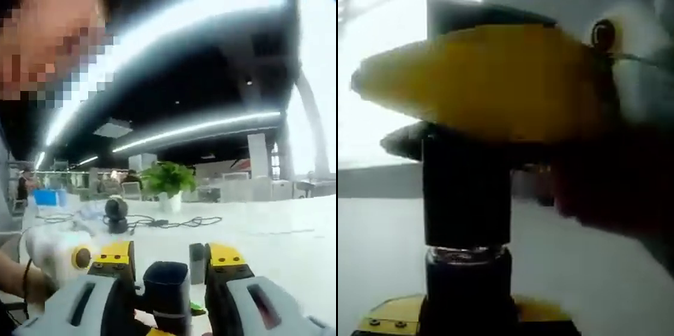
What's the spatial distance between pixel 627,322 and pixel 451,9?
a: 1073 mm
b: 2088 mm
a: 1073 mm

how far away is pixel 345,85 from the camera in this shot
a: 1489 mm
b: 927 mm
a: 1489 mm

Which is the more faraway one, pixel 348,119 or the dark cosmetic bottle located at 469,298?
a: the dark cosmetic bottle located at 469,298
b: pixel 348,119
b: pixel 348,119

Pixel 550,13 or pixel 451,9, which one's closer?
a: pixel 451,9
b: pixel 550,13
a: pixel 451,9

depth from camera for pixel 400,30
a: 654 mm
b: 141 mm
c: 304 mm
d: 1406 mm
d: 1406 mm

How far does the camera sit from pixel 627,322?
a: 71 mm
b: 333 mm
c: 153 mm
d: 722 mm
c: 153 mm

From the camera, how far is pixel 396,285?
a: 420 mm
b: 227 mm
b: 227 mm

